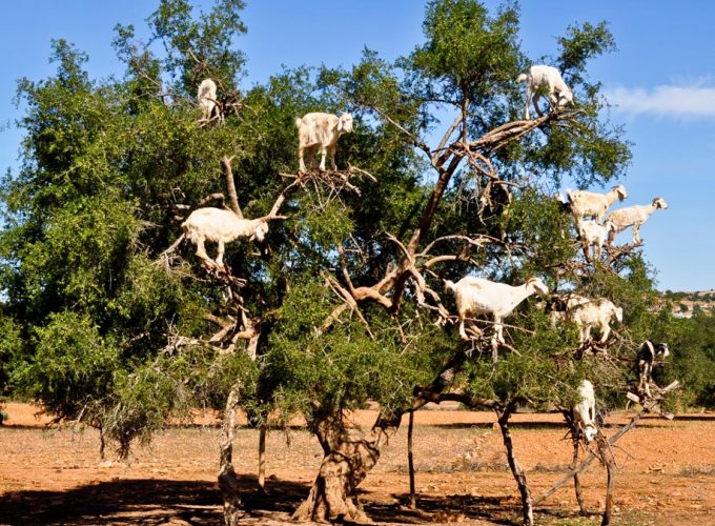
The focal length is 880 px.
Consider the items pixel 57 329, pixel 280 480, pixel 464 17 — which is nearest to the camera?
pixel 57 329

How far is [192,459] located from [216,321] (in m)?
15.0

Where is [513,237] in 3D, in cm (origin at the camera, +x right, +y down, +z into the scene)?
(277, -46, 1554)

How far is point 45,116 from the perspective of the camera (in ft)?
44.2

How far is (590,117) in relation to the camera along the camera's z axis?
15.0m

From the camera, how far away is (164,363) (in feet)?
42.6

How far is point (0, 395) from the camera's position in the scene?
112 feet

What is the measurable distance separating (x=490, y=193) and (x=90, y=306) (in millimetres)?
7172

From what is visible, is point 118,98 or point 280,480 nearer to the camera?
point 118,98

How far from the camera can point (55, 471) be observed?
24.3 m

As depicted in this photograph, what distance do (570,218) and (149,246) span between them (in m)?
6.99

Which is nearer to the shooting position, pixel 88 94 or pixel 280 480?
pixel 88 94

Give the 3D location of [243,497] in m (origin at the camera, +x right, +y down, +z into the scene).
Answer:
(-2.61, 5.36, 20.08)

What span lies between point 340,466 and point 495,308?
4.30m

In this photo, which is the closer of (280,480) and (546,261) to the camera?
(546,261)

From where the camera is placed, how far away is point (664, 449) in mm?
29109

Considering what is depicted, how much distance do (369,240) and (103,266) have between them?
18.6 ft

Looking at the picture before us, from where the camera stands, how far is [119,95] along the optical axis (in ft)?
48.7

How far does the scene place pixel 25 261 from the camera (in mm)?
12867

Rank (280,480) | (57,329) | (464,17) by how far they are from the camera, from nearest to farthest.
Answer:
(57,329) → (464,17) → (280,480)

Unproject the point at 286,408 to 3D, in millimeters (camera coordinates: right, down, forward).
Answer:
(-1024, 2102, 12648)

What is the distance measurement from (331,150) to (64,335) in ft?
16.4

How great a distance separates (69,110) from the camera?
1342 cm
